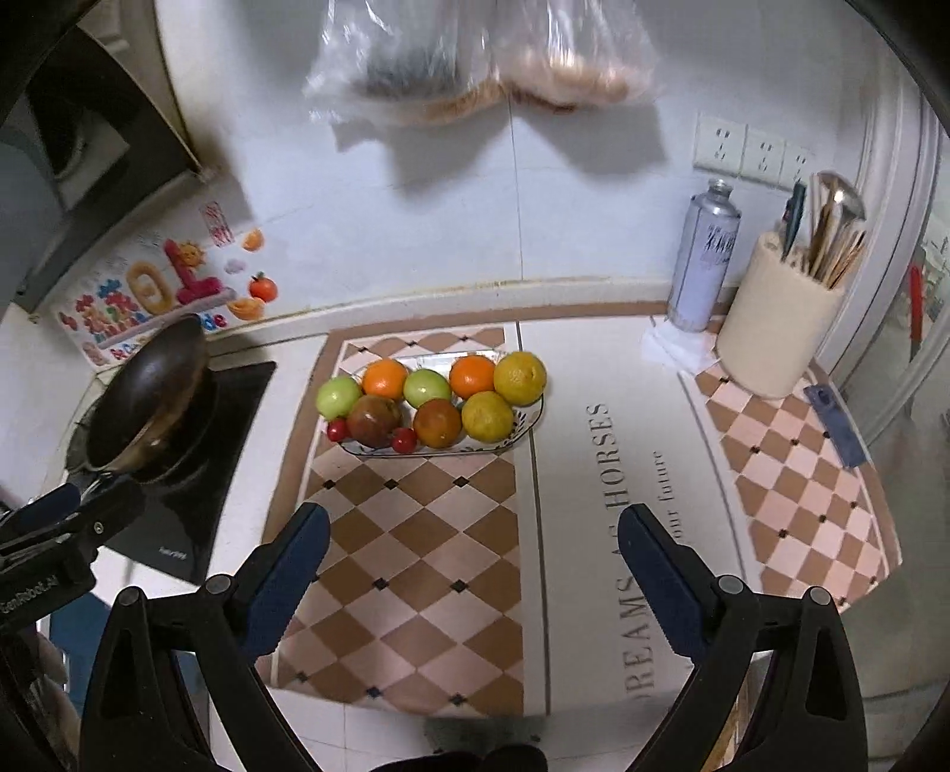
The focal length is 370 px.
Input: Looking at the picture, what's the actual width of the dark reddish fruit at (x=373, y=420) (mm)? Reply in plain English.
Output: In reality, the dark reddish fruit at (x=373, y=420) is 54 mm wide.
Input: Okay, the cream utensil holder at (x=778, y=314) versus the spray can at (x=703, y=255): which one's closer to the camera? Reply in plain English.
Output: Of the cream utensil holder at (x=778, y=314) and the spray can at (x=703, y=255), the lower depth value goes to the cream utensil holder.
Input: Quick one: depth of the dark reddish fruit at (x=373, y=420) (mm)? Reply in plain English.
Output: The camera is separated from the dark reddish fruit at (x=373, y=420) by 399 mm.
